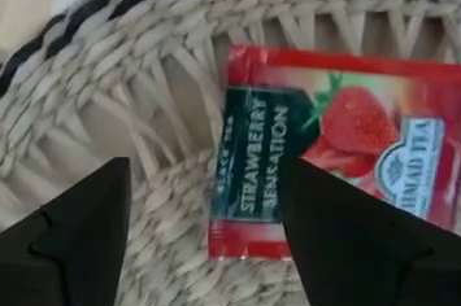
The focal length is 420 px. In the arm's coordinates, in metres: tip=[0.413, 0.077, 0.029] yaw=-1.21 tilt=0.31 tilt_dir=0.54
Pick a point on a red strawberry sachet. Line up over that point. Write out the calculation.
Red strawberry sachet: at (369, 114)
Spot straight below the gripper: (205, 159)
Gap right in the picture ~ 0.047 m
Gap up in the picture ~ 0.015 m
Picture right, in the arm's axes = (cos(yaw), sin(yaw)) = (cos(-1.21), sin(-1.21)) = (0.353, -0.936)
Picture up, in the arm's axes = (-sin(yaw), cos(yaw)) = (0.936, 0.353)
Move = gap right * picture right + gap up * picture up = 0.047 * (0.353, -0.936) + 0.015 * (0.936, 0.353) = (0.031, -0.039) m
Goal = tip + move = (0.413, 0.077) + (0.031, -0.039) = (0.444, 0.038) m
Distance to move = sqrt(0.031**2 + (-0.039)**2) = 0.050 m
Lined up already (within 0.02 m)? 0.050 >= 0.02, so no
